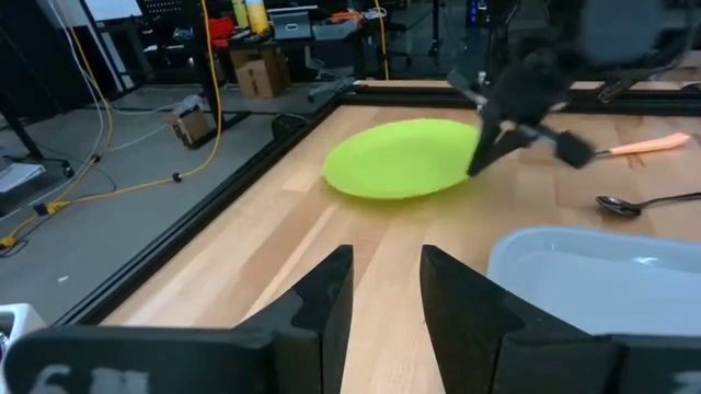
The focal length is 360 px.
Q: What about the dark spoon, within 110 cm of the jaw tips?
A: Yes.
